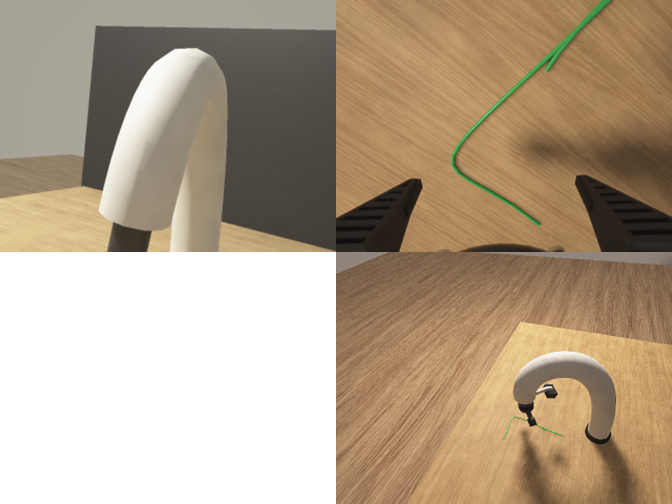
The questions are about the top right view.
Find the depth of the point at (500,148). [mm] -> about 196 mm
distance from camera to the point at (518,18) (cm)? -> about 15.6 cm
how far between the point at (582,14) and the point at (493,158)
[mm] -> about 139 mm
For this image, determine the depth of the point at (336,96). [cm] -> about 19.1 cm
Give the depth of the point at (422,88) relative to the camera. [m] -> about 0.181 m
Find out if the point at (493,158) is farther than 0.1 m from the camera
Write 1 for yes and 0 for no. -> 1
